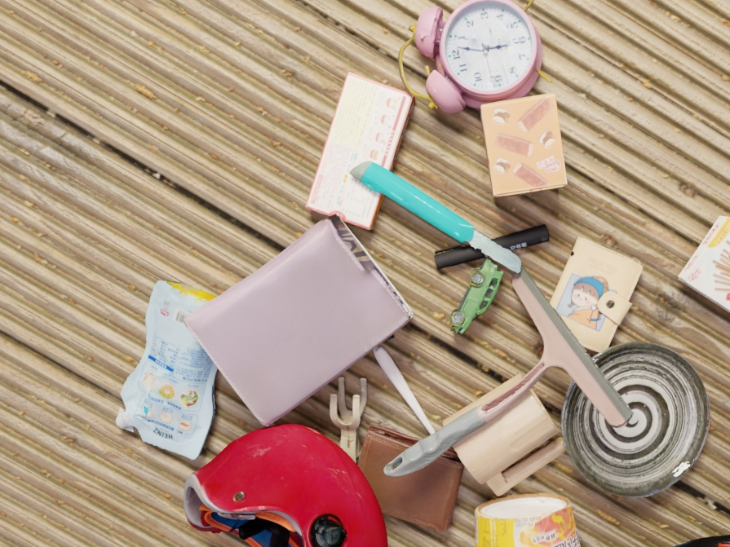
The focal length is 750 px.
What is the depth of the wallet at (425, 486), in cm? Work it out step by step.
Endpoints: (357, 462), (457, 494)
Physical size ≈ 12.1 cm
Apparent size = √((457 − 357)² + (494 − 462)²) = 105 px
Depth = focal length × physical size ÷ apparent size = 750 × 12.1 ÷ 105 = 86.4 cm
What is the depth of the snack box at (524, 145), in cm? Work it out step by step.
Endpoints: (517, 98), (530, 193)
Physical size ≈ 10.2 cm
Apparent size = √((530 − 517)² + (193 − 98)²) = 96 px
Depth = focal length × physical size ÷ apparent size = 750 × 10.2 ÷ 96 = 79.7 cm
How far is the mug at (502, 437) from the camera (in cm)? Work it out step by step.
Endpoints: (463, 466), (547, 410)
Physical size ≈ 11.4 cm
Apparent size = √((547 − 463)² + (466 − 410)²) = 101 px
Depth = focal length × physical size ÷ apparent size = 750 × 11.4 ÷ 101 = 84.7 cm
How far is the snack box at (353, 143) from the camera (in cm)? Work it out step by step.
Endpoints: (384, 84), (340, 218)
Physical size ≈ 15.7 cm
Apparent size = √((384 − 340)² + (218 − 84)²) = 141 px
Depth = focal length × physical size ÷ apparent size = 750 × 15.7 ÷ 141 = 83.5 cm
